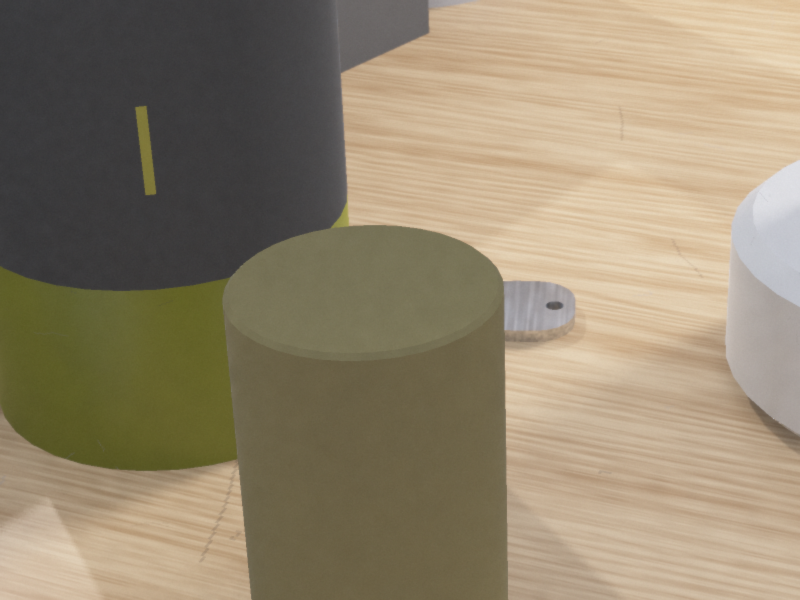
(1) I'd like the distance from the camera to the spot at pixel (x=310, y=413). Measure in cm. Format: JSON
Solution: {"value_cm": 23.1}
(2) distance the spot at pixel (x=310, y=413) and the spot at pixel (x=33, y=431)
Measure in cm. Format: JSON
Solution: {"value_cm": 14.9}
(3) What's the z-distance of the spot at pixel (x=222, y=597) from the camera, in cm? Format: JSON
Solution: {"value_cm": 32.2}
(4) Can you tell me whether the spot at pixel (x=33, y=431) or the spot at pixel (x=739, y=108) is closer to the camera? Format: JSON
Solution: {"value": "spot at pixel (x=33, y=431)"}
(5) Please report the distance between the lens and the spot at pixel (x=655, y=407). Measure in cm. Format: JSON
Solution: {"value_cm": 37.1}
